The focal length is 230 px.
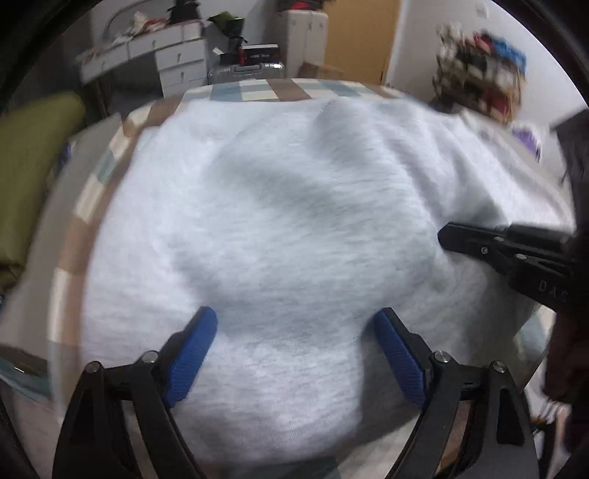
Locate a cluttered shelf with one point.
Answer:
[479, 70]

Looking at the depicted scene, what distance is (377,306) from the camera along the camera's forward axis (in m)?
0.115

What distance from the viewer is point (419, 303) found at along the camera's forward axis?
0.373 ft

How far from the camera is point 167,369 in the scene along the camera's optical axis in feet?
0.214

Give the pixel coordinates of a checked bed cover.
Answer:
(254, 90)

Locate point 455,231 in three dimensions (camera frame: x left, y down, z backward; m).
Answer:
(-0.102, -0.013, -0.116)

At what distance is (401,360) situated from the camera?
81 millimetres

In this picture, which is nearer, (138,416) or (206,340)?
(138,416)

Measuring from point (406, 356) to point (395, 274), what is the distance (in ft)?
0.165

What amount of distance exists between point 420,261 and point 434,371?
6.9 centimetres

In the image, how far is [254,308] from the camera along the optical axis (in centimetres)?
11.5

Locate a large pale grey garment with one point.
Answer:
(280,221)

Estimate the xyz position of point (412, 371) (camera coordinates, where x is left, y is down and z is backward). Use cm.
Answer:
(-4.6, 4.6, -7.0)

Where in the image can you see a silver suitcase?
(245, 72)

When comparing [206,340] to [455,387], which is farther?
[206,340]

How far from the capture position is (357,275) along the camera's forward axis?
0.379 feet

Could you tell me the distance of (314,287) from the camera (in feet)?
0.378

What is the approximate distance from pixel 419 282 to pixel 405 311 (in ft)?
0.064

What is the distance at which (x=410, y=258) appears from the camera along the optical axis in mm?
117
